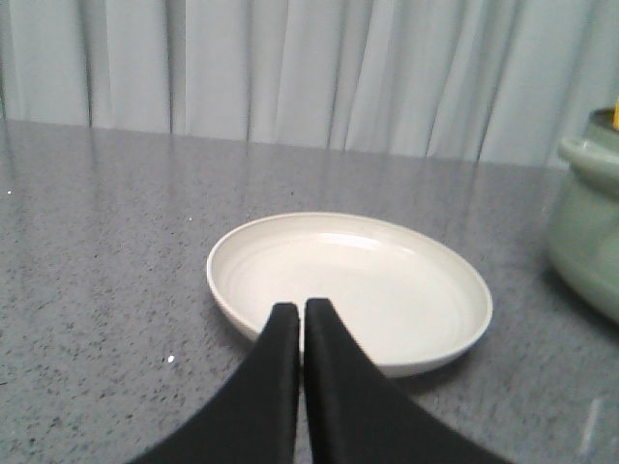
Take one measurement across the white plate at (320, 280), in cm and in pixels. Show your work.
True span: about 18.9 cm
Edge pixels: (211, 251), (487, 325)
Span in pixels = sqrt((487 - 211)^2 + (325 - 251)^2) = 286 px
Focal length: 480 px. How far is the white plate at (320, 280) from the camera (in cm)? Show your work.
Depth = focal length * true span / span in pixels = 480 * 18.9 / 286 = 31.7 cm
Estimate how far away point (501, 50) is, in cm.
71.7
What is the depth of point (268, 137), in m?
0.758
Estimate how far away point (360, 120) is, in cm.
74.1
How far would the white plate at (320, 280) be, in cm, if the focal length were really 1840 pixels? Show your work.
Depth = focal length * true span / span in pixels = 1840 * 18.9 / 286 = 121.6 cm
